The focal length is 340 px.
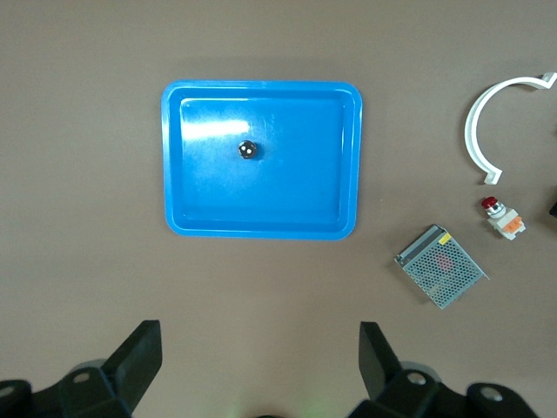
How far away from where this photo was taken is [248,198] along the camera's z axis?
612 mm

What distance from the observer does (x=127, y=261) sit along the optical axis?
0.639m

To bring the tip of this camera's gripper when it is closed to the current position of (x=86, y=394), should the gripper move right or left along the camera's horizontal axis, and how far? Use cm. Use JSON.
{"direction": "left", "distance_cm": 4.6}

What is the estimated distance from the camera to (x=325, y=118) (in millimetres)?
585

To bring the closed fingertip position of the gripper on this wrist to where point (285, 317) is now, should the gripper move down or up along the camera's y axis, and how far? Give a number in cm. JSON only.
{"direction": "down", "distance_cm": 14.0}

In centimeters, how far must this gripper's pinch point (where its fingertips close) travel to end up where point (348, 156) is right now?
45.7

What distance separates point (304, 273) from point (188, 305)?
233 millimetres

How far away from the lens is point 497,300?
0.635m

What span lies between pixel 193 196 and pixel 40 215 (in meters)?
0.295

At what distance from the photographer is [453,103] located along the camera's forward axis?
1.888 feet

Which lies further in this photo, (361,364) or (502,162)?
(502,162)

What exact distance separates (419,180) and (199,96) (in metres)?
0.414

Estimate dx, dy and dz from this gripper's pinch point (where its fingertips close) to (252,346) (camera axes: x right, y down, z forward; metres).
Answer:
(-0.046, 0.201, 0.499)

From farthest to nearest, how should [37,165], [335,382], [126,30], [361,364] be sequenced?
1. [335,382]
2. [37,165]
3. [126,30]
4. [361,364]

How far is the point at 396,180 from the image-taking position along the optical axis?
60.1 cm

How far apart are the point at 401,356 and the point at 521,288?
0.259 metres

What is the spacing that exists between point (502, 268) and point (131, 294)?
27.76 inches

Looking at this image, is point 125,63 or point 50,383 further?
point 50,383

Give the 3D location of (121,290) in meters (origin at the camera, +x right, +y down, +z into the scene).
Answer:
(-0.309, 0.150, 0.649)

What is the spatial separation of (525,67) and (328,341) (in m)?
0.597

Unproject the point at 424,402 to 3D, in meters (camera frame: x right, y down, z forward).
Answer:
(0.040, 0.053, 0.093)

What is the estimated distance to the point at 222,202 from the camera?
0.614 metres

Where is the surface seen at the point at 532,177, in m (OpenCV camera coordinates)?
(0.446, -0.063, 0.594)

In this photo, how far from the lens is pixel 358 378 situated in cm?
67.0

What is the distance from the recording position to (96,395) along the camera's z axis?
9.3cm

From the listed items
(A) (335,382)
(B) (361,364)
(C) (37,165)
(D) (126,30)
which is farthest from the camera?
(A) (335,382)
